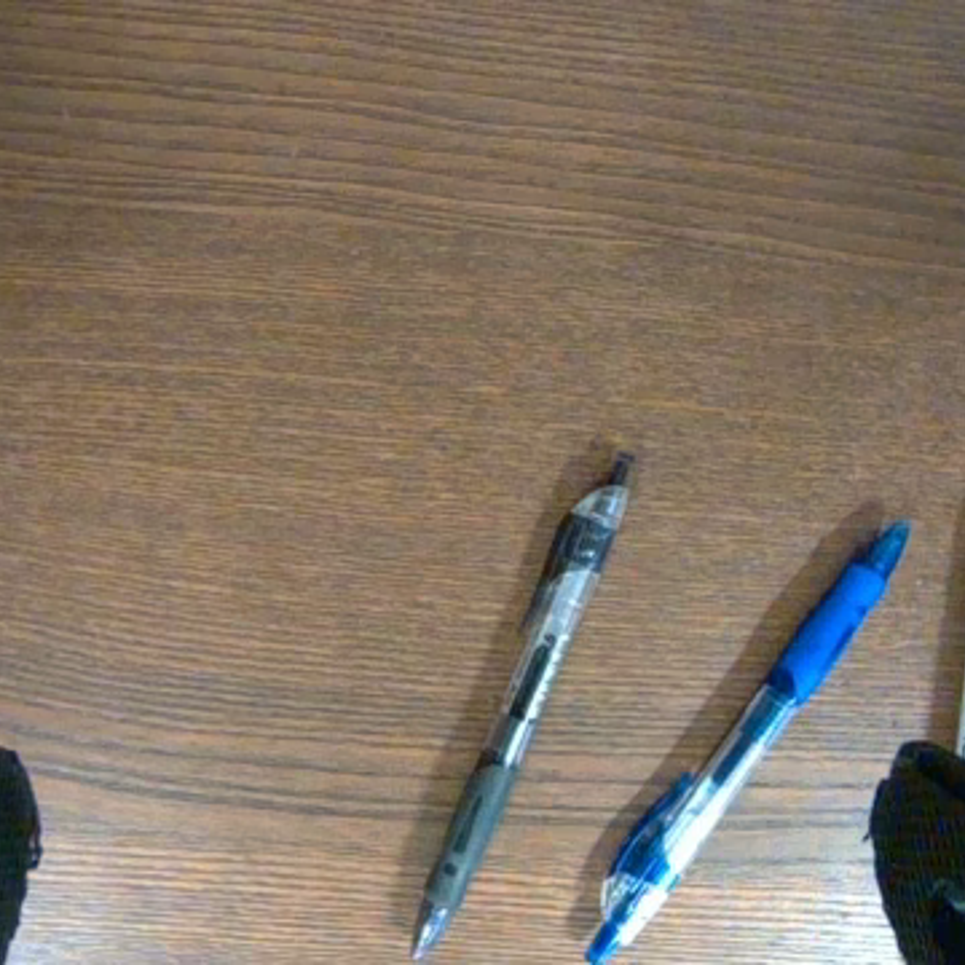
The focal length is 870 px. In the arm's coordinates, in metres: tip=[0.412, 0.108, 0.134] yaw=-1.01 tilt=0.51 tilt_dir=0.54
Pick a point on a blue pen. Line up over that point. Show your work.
Blue pen: pixel (660, 848)
Where the gripper would land: (455, 638)
Offset right in the image ≈ 0.056 m
Offset up in the image ≈ -0.054 m
Image right, in the arm's axes = (cos(yaw), sin(yaw)) = (cos(-1.01), sin(-1.01)) = (0.532, -0.847)
Image up, in the arm's axes = (-sin(yaw), cos(yaw)) = (0.847, 0.532)
Move = offset right × image right + offset up × image up = 0.056 × (0.532, -0.847) + (-0.054) × (0.847, 0.532) = (-0.016, -0.076) m
New position = tip + move = (0.412, 0.108) + (-0.016, -0.076) = (0.396, 0.032) m
Length of the move = √((-0.016)² + (-0.076)²) = 0.078 m
Already lined up (within 0.02 m)? 0.078 ≥ 0.02, so no
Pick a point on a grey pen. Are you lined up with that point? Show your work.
Grey pen: pixel (588, 526)
Where the gripper would land: (455, 638)
Offset right in the image ≈ 0.035 m
Offset up in the image ≈ 0.031 m
Image right, in the arm's axes = (cos(yaw), sin(yaw)) = (cos(-1.01), sin(-1.01)) = (0.532, -0.847)
Image up, in the arm's axes = (-sin(yaw), cos(yaw)) = (0.847, 0.532)
Move = offset right × image right + offset up × image up = 0.035 × (0.532, -0.847) + 0.031 × (0.847, 0.532) = (0.045, -0.013) m
New position = tip + move = (0.412, 0.108) + (0.045, -0.013) = (0.457, 0.095) m
Length of the move = √(0.045² + (-0.013)²) = 0.047 m
Lined up (within 0.02 m)? 0.047 ≥ 0.02, so no
